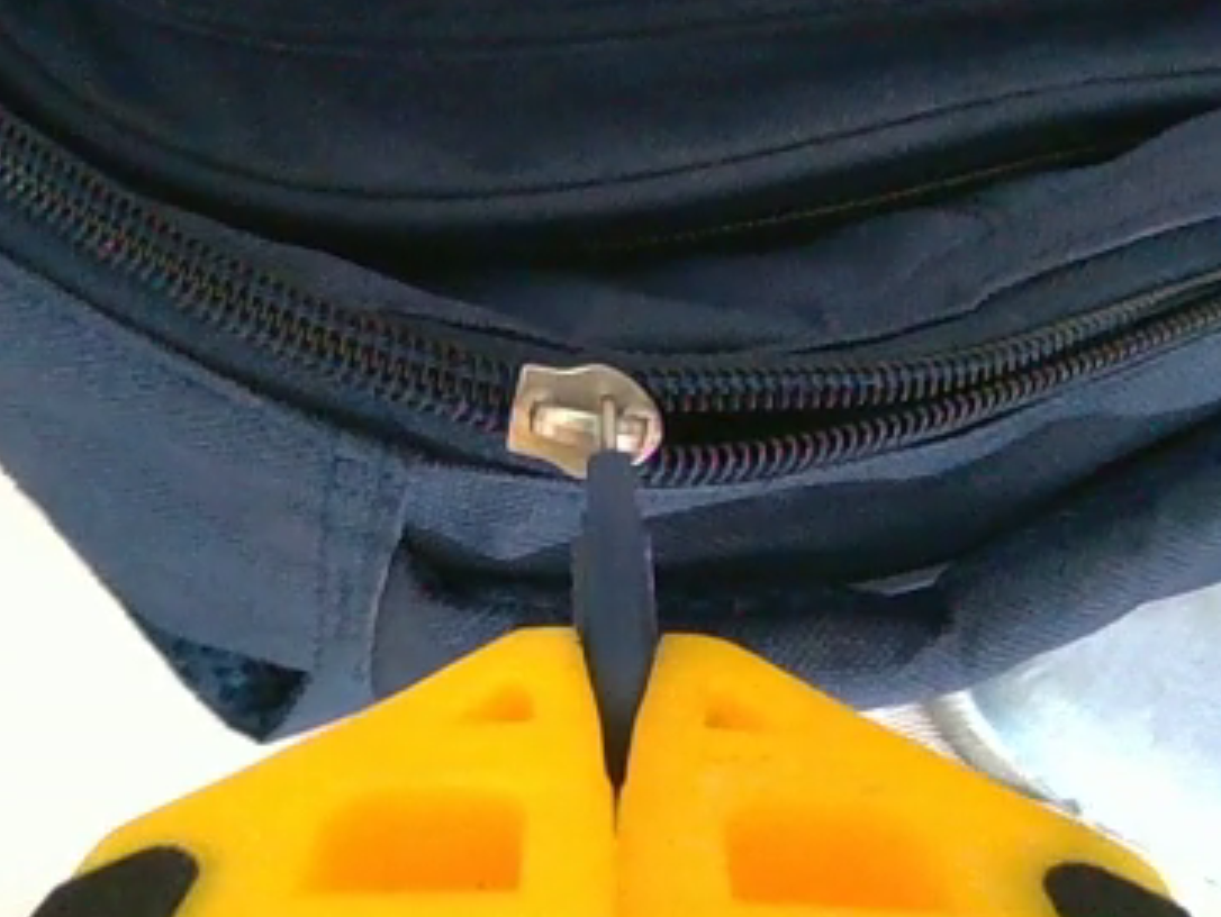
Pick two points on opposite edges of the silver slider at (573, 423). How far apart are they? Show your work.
Actual size ≈ 1.3 cm
Edge pixels: (510, 423), (659, 423)
Size in pixels = 659 - 510 = 149 px
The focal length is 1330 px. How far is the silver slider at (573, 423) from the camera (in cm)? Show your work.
Distance from the camera = focal length × actual size / size in pixels = 1330 × 1.3 / 149 = 11.6 cm
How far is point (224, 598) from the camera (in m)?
0.155
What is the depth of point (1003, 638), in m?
0.170
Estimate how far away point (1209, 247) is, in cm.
15.4
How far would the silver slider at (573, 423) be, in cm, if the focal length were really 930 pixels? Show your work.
Distance from the camera = focal length × actual size / size in pixels = 930 × 1.3 / 149 = 8.1 cm
